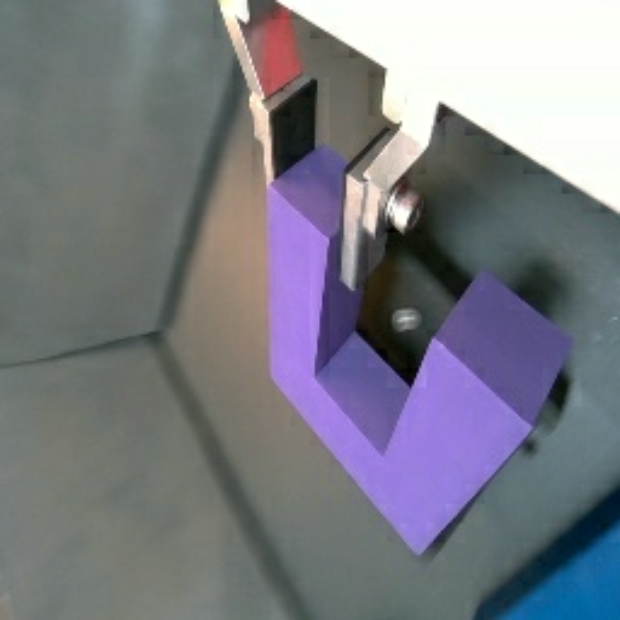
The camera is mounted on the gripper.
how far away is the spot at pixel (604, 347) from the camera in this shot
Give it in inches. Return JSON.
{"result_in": 6.5}
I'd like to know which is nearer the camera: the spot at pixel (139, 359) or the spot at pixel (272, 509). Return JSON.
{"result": "spot at pixel (272, 509)"}
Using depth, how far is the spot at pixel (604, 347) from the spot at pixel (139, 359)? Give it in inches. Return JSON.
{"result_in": 14.9}
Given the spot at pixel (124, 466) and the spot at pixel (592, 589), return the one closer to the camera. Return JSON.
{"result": "spot at pixel (592, 589)"}
